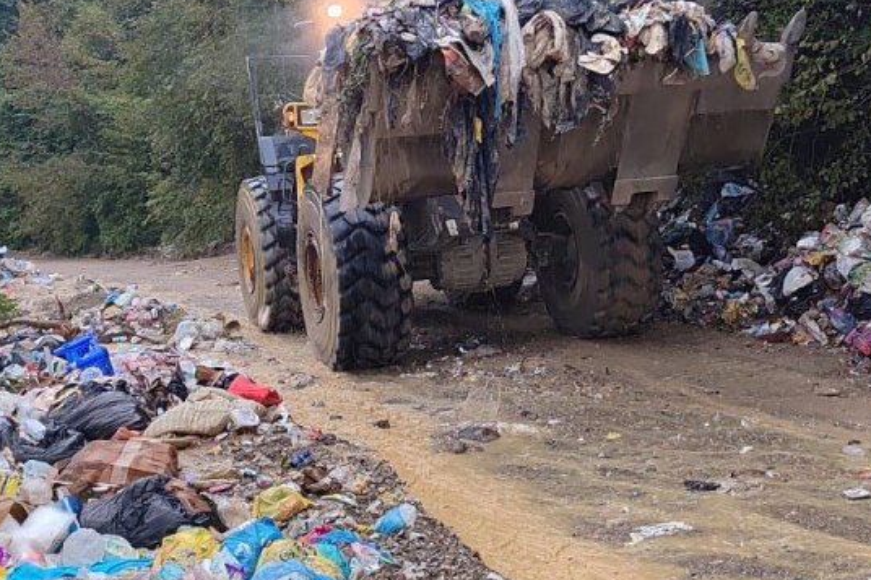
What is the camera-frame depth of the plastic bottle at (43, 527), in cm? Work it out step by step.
Edges: (65, 507), (19, 556)
Actual size across the view ~ 29.8 cm
Size in pixels = sqrt((65 - 19)**2 + (556 - 507)**2) = 67 px
Focal length ~ 1410 px
Depth = focal length * actual size / size in pixels = 1410 * 29.8 / 67 = 627.1 cm
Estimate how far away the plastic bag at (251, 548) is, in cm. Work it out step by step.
Edges: (269, 518), (228, 570)
Actual size across the view ~ 27.9 cm
Size in pixels = sqrt((269 - 228)**2 + (570 - 518)**2) = 66 px
Depth = focal length * actual size / size in pixels = 1410 * 27.9 / 66 = 596.0 cm
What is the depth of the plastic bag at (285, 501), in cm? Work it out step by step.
Edges: (252, 504), (311, 504)
Actual size across the view ~ 27.6 cm
Size in pixels = 311 - 252 = 59 px
Depth = focal length * actual size / size in pixels = 1410 * 27.6 / 59 = 659.6 cm
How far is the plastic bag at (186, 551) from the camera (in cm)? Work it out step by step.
Edges: (155, 551), (219, 547)
Actual size across the view ~ 26.5 cm
Size in pixels = sqrt((219 - 155)**2 + (551 - 547)**2) = 64 px
Depth = focal length * actual size / size in pixels = 1410 * 26.5 / 64 = 583.8 cm
